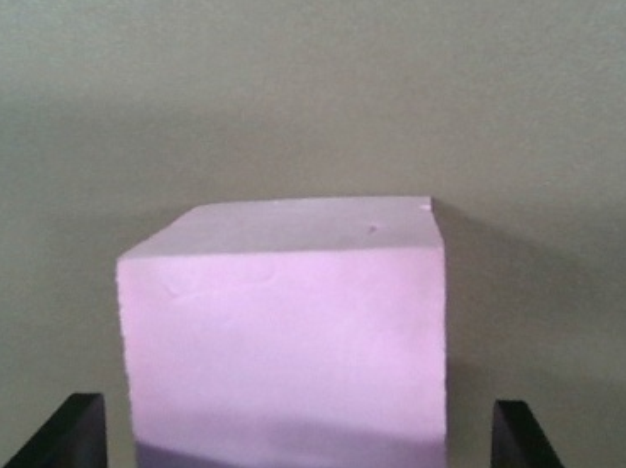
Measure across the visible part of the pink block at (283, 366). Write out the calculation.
Real size ~ 5.9 cm
Endpoints: (127, 369), (443, 364)
Size in the image = sqrt((443 - 127)**2 + (369 - 364)**2) = 316 px
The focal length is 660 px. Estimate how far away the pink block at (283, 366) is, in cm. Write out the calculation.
Distance from the camera = focal length * real size / size in the image = 660 * 5.9 / 316 = 12.3 cm
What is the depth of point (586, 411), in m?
0.18
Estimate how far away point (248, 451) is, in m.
0.12
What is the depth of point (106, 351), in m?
0.19
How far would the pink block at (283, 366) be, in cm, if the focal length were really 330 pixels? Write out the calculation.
Distance from the camera = focal length * real size / size in the image = 330 * 5.9 / 316 = 6.2 cm
